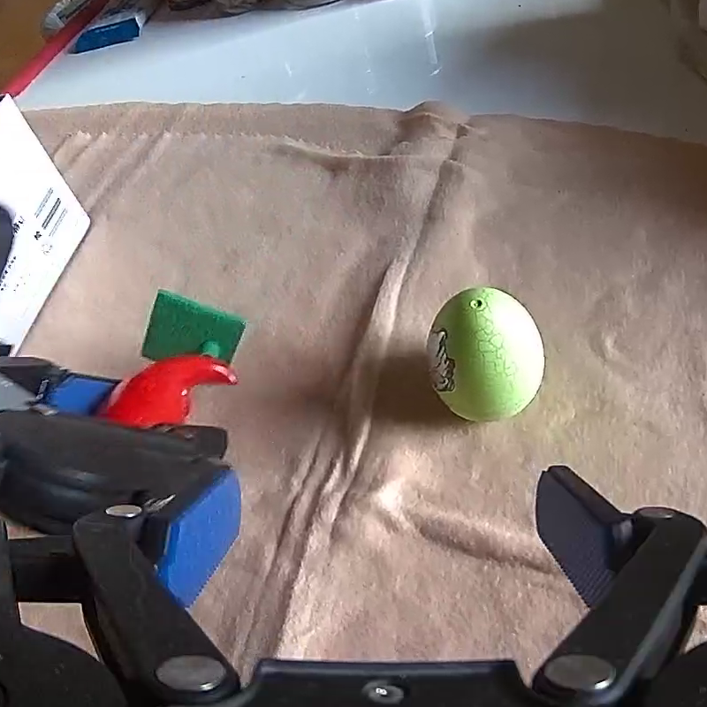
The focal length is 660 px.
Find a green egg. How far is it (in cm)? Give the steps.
Pixel: (487, 355)
Opposite edges: (429, 362), (543, 345)
Span in the image = sqrt((543 - 429)**2 + (362 - 345)**2) = 115 px
True span ~ 4.6 cm
Depth = focal length * true span / span in the image = 660 * 4.6 / 115 = 26.4 cm
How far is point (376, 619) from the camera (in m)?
0.245
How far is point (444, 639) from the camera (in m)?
0.237
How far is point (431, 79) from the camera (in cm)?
43.8
